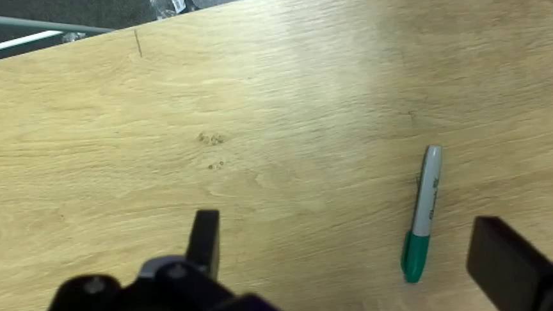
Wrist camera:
Prompt: In this picture, how far from the camera is the marker at (423, 210)?
[1] 10 inches
[2] 18 inches
Response: [2]

Prompt: Along the viewing direction, how far away is the spot at (164, 249)?
[1] 18 inches
[2] 30 inches
Response: [1]

Prompt: Estimate the distance between the camera and the spot at (292, 189).
[1] 9 inches
[2] 18 inches
Response: [2]

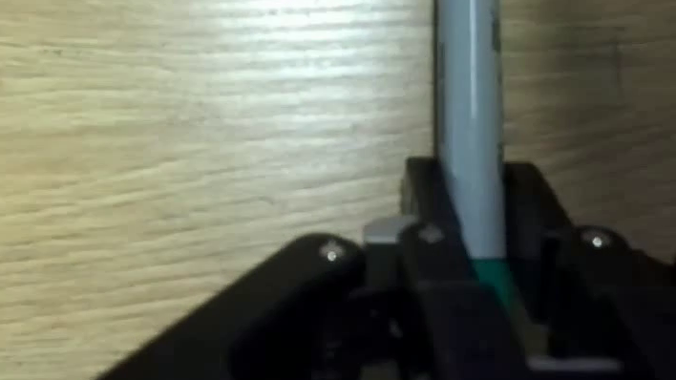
Prompt: In this picture, how far from the camera is the spot at (66, 372)?
[1] 7 inches
[2] 4 inches
[3] 2 inches
[4] 12 inches
Response: [1]

Prompt: Along the viewing direction, how far away is the green marker at (469, 54)?
[1] 6 inches
[2] 13 inches
[3] 29 inches
Response: [1]

Prompt: Estimate the distance between the camera and the spot at (242, 200).
[1] 12 inches
[2] 7 inches
Response: [2]

